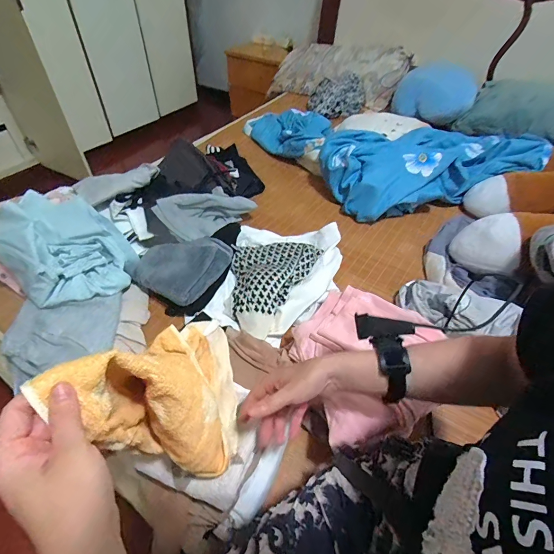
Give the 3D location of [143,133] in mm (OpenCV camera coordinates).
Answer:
(-896, -966, 2227)

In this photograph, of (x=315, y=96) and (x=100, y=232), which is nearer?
(x=100, y=232)

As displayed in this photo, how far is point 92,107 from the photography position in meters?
1.873

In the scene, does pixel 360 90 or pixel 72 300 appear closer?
pixel 72 300

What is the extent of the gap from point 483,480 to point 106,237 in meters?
0.793

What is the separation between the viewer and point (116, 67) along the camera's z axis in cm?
195.4

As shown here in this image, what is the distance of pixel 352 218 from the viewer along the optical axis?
3.211ft

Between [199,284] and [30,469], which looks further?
[199,284]

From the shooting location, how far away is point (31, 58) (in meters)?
1.464

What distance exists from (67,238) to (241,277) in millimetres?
384

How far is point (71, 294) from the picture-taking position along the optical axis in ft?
2.243

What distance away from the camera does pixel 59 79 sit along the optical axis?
1.702 metres

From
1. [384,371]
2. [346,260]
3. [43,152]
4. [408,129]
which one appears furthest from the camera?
[43,152]

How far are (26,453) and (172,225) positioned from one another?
654 mm

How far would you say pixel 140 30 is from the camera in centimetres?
190.6

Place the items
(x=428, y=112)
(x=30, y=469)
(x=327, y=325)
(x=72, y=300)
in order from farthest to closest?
(x=428, y=112) → (x=72, y=300) → (x=327, y=325) → (x=30, y=469)

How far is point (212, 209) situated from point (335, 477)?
27.28 inches

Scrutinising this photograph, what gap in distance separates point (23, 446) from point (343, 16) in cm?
211.8

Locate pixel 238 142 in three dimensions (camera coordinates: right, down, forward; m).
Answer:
(-0.150, -0.523, 1.291)

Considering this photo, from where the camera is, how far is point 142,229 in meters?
0.796

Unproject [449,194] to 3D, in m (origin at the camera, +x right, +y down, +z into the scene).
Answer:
(0.523, -0.250, 1.003)

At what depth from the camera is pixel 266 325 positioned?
674 millimetres

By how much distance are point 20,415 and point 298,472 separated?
16.68 inches
